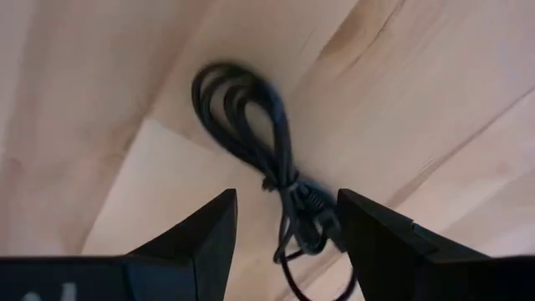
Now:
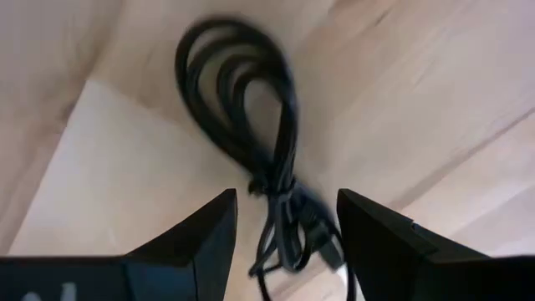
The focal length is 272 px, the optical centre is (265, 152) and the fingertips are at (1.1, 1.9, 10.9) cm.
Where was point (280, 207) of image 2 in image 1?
[290, 197]
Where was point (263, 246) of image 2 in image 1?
[283, 232]
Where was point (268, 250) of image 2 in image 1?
[286, 236]
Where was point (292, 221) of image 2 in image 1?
[304, 209]
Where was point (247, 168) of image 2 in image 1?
[260, 169]
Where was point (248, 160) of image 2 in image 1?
[259, 163]
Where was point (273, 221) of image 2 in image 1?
[287, 210]
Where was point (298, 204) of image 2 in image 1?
[304, 193]
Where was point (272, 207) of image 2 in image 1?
[284, 198]
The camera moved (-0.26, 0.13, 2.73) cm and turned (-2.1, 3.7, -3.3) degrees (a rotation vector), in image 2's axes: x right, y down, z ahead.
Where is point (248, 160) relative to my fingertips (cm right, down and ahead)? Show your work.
Same point in image 1: (259, 163)
Lens distortion: small
Without the rotation = (259, 163) rotated by (2.1, -3.7, 3.3) degrees = (241, 152)
Disparity in y = 152 - 160 = -8 px, too small to triangulate
Depth ≈ 9.9 cm
Right of the camera = (x - centre x) × depth / focal length = (248 - 265) × 9.9 / 272 = -0.6 cm
Down from the camera = (y - centre y) × depth / focal length = (160 - 152) × 9.9 / 272 = 0.3 cm
Offset = (right, down, depth) - fingertips = (-0.6, 0.3, 9.9) - (1.1, 1.9, 10.9) = (-1.7, -1.6, -1.0) cm
Between the fingers? no
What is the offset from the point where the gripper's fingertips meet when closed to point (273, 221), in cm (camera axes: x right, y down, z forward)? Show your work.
Same point in image 1: (287, 210)
Lens distortion: small, but the parallax is too slight for a reliable depth
Depth ≈ 11.1 cm
Right of the camera = (x - centre x) × depth / focal length = (273 - 265) × 11.1 / 272 = 0.3 cm
Down from the camera = (y - centre y) × depth / focal length = (221 - 152) × 11.1 / 272 = 2.8 cm
Offset = (right, down, depth) - fingertips = (0.3, 2.8, 11.1) - (1.1, 1.9, 10.9) = (-0.8, 0.9, 0.2) cm
Between the fingers? yes
